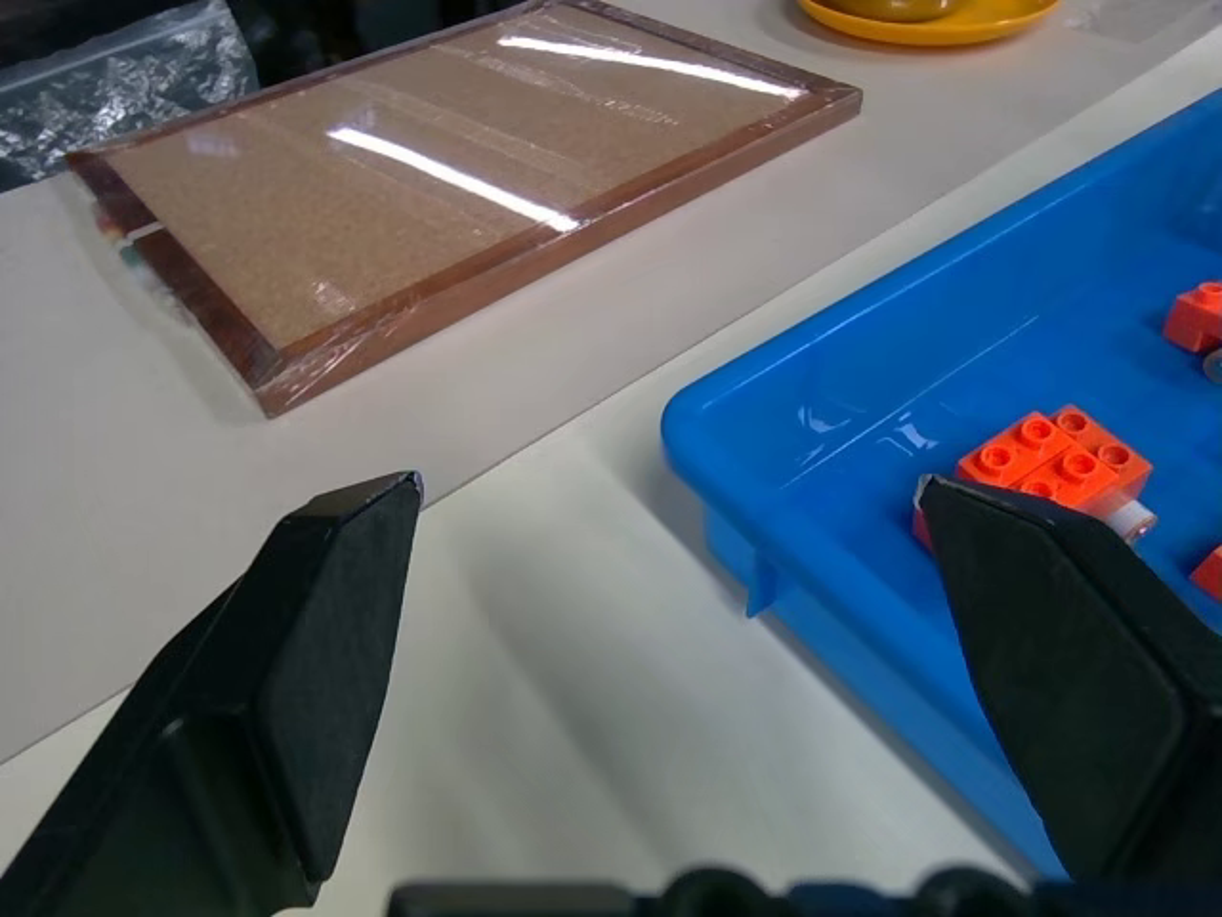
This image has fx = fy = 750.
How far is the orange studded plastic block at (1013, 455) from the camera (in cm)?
22.5
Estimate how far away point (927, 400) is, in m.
0.267
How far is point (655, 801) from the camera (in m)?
0.188
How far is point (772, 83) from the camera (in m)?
0.425
